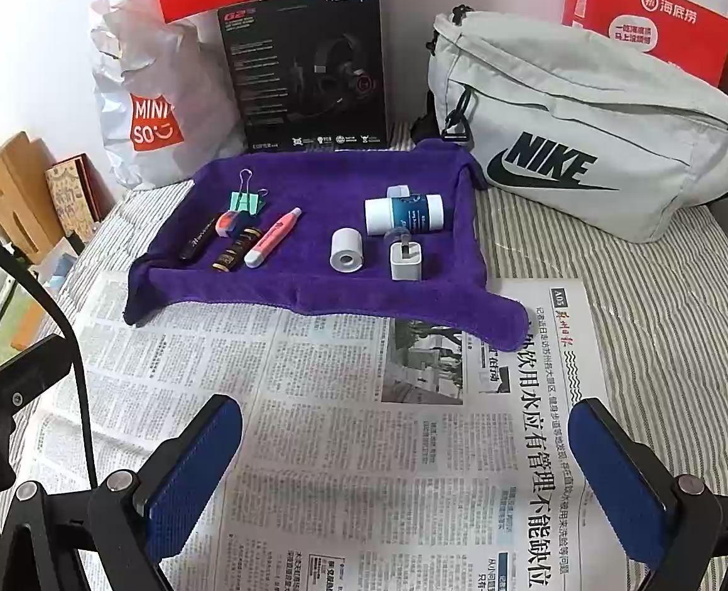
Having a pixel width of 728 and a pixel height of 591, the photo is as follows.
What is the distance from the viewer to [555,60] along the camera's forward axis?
31.7cm

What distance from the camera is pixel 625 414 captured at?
0.776ft

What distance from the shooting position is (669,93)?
0.822 ft

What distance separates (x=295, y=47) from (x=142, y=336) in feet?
1.242

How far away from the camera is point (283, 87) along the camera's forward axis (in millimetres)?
452

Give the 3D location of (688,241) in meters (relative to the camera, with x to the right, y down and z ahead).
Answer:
(0.388, -0.065, 0.342)

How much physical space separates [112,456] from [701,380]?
1.691 ft

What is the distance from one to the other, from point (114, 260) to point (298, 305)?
11.68 inches

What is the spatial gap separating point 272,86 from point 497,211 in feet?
1.091

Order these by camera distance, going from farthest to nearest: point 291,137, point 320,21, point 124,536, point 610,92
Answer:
point 291,137 → point 320,21 → point 610,92 → point 124,536

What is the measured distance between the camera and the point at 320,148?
52.2 cm

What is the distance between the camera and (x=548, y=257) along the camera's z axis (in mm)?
352

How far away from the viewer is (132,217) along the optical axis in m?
0.488

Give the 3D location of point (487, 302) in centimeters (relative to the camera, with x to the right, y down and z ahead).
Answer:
(9.3, 0.5, 28.2)

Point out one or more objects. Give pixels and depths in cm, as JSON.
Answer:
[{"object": "pink pen", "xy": [274, 237], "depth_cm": 38.7}, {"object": "white roll", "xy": [348, 249], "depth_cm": 34.1}, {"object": "mint binder clip", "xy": [249, 201], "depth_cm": 43.0}, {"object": "white plug adapter", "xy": [406, 259], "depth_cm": 32.3}, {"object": "white-and-teal bottle", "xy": [406, 215], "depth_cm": 36.0}, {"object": "grey Nike bag", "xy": [586, 125], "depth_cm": 30.7}]

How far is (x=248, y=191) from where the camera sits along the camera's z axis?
0.426 meters

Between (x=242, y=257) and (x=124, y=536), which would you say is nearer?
(x=124, y=536)

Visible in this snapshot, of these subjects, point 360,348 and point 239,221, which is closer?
point 360,348
